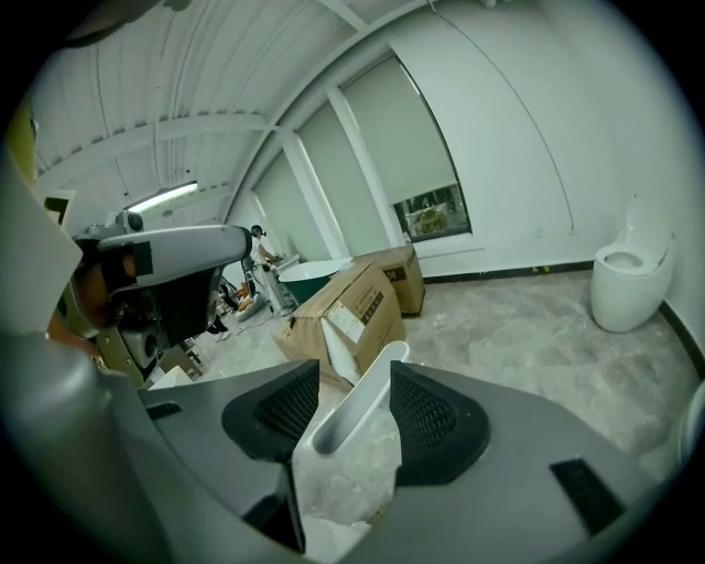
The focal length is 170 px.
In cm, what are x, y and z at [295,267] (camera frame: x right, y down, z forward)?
(-92.8, -23.2, 260.7)

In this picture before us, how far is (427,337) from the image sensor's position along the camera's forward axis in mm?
1133

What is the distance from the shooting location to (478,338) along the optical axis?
916 mm

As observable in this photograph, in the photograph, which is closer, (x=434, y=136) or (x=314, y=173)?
(x=434, y=136)

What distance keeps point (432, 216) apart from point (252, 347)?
2.88 m

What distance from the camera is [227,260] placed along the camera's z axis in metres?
0.09

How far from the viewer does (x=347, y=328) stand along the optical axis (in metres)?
0.69

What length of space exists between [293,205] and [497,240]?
9.105 feet

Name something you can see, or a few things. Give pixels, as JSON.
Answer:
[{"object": "white dustpan", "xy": [364, 402]}]

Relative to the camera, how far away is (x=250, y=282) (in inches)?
98.20

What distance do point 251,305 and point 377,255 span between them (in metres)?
3.12

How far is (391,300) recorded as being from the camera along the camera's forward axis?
100.7cm

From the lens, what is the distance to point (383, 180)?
1602 mm

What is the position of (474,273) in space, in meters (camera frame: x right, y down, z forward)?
(1.188, -0.076, 1.433)

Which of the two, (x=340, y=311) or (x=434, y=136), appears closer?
(x=340, y=311)

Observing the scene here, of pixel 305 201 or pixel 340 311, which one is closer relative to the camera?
pixel 340 311

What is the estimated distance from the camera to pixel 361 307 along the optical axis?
79.3cm

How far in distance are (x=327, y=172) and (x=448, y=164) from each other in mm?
1424
